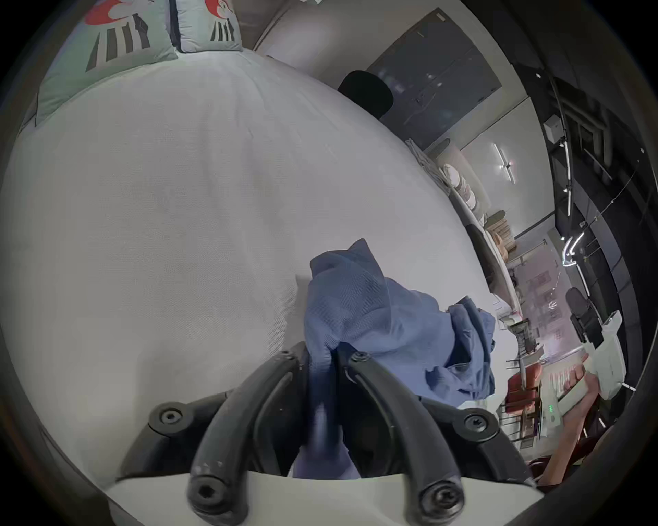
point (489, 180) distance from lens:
2.622 m.
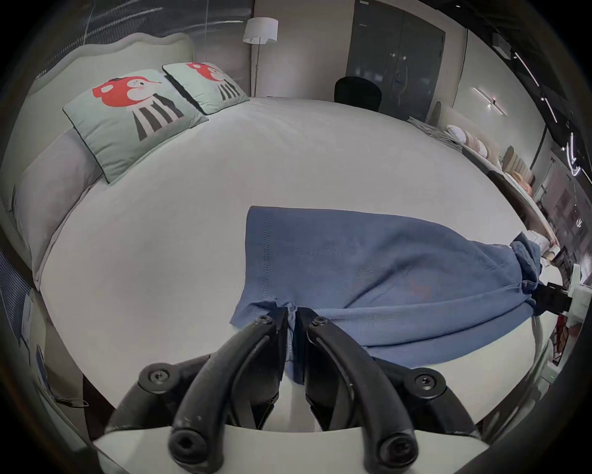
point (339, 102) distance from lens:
1.374 m.
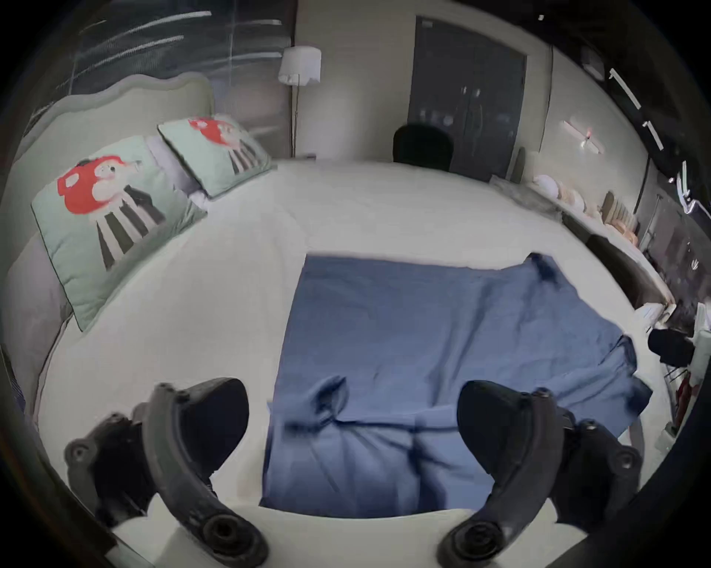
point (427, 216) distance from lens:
0.472 m.
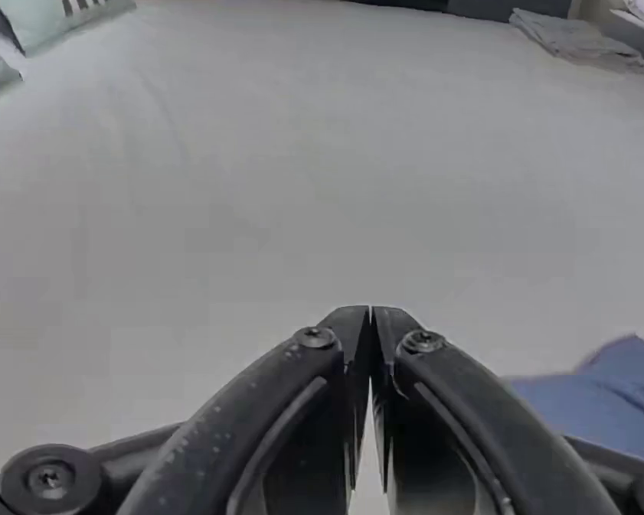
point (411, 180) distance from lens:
0.444 m.
